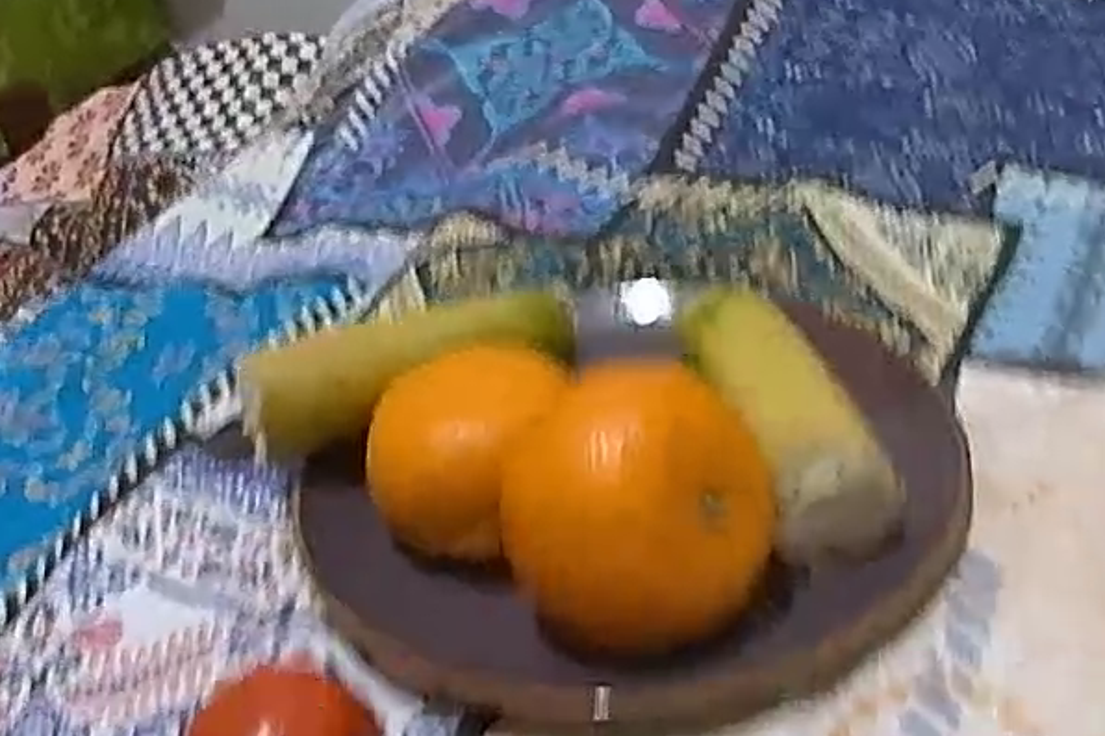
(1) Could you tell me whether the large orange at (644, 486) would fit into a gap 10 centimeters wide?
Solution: Yes.
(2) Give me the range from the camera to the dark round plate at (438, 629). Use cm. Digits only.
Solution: 29.2
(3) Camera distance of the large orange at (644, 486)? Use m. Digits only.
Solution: 0.259
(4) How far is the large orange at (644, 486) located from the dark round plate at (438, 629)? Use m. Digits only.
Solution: 0.073
